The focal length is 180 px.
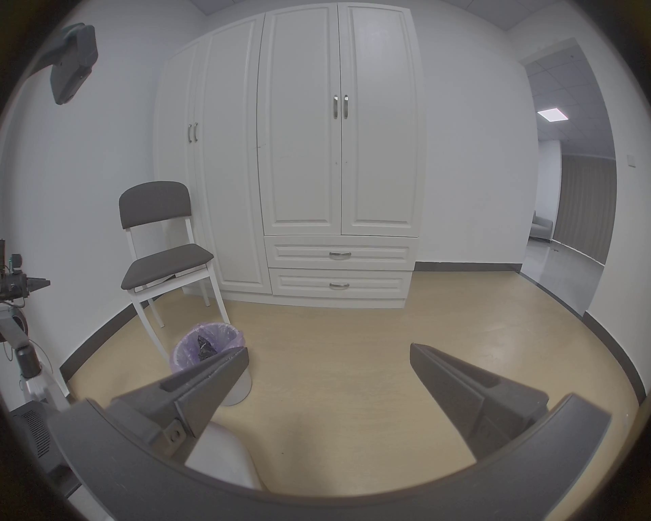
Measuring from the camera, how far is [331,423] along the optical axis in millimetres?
442

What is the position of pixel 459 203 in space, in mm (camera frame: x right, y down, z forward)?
(1123, -479, 1215)

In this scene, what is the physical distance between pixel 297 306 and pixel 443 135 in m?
1.65

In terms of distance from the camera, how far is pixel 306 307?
41.52 inches

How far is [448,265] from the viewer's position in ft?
4.71

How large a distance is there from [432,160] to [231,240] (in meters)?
1.52

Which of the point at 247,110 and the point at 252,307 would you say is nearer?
the point at 247,110

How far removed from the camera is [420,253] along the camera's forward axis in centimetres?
141.6

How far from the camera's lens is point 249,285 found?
102.4 centimetres

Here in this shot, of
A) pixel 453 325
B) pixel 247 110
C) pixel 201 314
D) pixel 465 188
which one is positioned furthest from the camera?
pixel 465 188

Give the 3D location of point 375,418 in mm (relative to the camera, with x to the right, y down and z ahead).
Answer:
(166, 520, 450)

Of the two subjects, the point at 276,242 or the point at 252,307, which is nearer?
the point at 276,242

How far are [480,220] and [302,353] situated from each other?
1.76 meters

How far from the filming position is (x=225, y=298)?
1.10 m

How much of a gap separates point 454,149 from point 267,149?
138.9 centimetres

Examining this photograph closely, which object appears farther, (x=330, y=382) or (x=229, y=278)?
(x=229, y=278)

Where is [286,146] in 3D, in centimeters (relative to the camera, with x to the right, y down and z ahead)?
(-17.9, -52.8, 71.5)

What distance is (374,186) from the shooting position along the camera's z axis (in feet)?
2.49

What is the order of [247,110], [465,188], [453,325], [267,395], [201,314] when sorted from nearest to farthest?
[267,395]
[247,110]
[453,325]
[201,314]
[465,188]

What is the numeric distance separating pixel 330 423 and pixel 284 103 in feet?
4.20

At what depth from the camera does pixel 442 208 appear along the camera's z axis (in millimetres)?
1252

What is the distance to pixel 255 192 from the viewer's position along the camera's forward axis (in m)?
0.81

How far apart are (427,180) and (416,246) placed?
73.2cm
